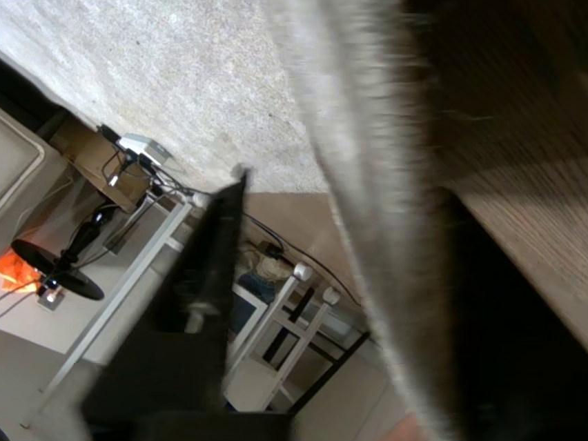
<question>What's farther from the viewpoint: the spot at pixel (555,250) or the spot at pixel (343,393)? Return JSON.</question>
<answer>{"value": "spot at pixel (343,393)"}</answer>
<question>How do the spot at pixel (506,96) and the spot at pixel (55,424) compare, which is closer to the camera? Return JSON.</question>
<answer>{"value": "spot at pixel (506,96)"}</answer>
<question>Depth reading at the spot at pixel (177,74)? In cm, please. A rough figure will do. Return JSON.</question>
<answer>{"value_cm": 43}</answer>
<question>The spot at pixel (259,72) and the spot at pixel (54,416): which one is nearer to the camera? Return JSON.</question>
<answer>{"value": "spot at pixel (259,72)"}</answer>
